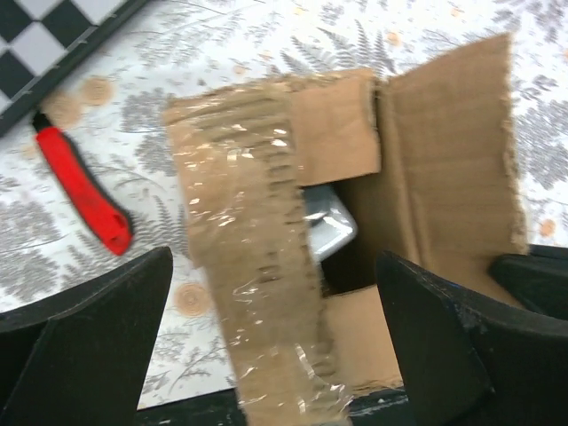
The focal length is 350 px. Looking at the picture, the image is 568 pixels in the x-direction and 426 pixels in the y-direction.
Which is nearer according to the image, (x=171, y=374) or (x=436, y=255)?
(x=436, y=255)

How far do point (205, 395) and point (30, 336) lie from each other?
1.254 feet

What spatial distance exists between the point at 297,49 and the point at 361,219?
23.5cm

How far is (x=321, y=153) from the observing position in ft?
0.56

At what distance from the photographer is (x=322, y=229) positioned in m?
0.21

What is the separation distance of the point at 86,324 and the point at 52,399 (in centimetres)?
1.7

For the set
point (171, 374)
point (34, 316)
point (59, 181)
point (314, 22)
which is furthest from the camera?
point (171, 374)

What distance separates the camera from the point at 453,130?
152mm

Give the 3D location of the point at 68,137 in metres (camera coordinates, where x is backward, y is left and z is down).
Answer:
(-0.344, 0.208, -0.079)

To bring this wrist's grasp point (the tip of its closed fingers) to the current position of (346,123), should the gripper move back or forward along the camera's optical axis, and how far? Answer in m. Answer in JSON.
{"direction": "forward", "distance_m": 0.019}

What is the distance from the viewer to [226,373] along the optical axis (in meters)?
0.40

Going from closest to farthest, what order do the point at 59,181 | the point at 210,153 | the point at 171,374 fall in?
the point at 210,153
the point at 59,181
the point at 171,374

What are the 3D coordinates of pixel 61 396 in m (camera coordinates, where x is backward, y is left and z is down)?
(-0.075, 0.047, 0.039)

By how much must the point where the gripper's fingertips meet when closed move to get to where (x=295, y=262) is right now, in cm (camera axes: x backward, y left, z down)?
(-1.1, -1.0, 0.3)

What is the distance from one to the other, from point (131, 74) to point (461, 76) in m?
0.32

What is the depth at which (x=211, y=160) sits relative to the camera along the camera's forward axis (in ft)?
0.49

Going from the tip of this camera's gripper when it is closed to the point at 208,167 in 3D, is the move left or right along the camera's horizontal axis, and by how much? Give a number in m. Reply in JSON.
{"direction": "left", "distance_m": 0.028}

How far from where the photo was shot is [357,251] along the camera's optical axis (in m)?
0.23

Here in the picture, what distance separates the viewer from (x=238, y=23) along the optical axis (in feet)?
1.18

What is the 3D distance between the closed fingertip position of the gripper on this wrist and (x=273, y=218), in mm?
18

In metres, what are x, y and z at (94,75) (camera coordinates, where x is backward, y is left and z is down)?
(-0.348, 0.184, -0.142)

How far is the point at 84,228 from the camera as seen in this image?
363 mm

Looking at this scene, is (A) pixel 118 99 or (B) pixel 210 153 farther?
(A) pixel 118 99

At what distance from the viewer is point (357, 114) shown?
0.551ft

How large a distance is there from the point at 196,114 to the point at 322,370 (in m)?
0.13

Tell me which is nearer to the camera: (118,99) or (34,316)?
(34,316)

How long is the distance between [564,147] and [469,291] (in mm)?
447
